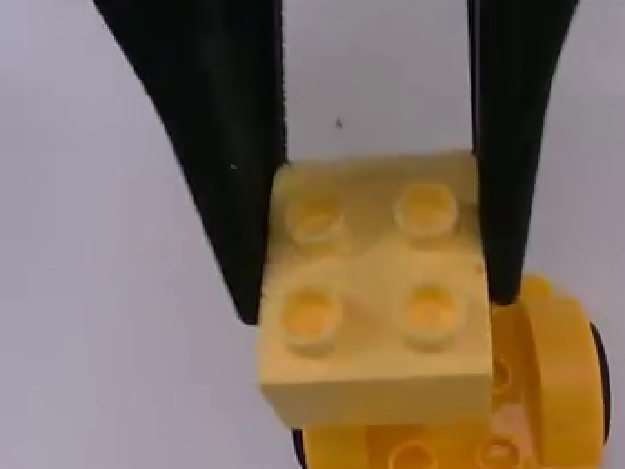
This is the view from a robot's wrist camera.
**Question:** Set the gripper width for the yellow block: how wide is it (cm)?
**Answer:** 3 centimeters

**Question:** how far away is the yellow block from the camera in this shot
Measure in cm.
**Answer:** 10 centimeters

